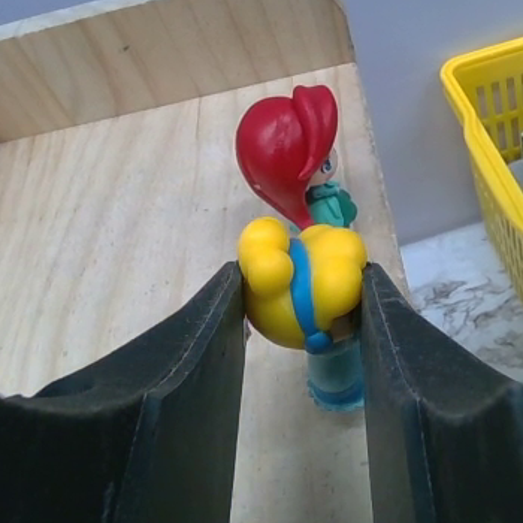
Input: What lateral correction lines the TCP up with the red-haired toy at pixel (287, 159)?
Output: left 0.6 cm
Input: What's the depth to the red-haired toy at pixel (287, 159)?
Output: ~17.8 cm
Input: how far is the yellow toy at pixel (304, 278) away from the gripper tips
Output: ~2.2 cm
